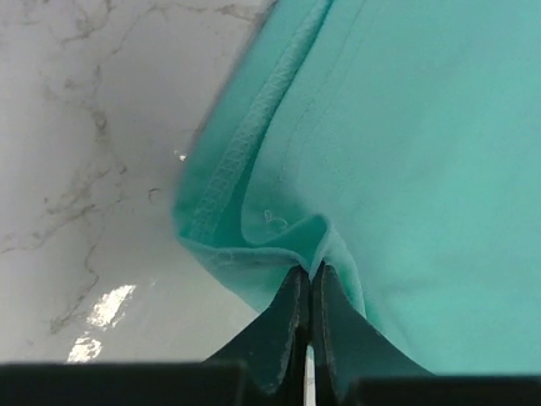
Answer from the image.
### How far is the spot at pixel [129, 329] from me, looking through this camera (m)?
0.156 m

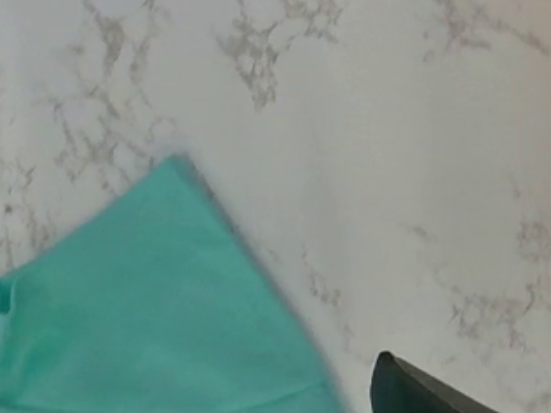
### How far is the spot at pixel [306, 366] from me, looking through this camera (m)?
0.344 m

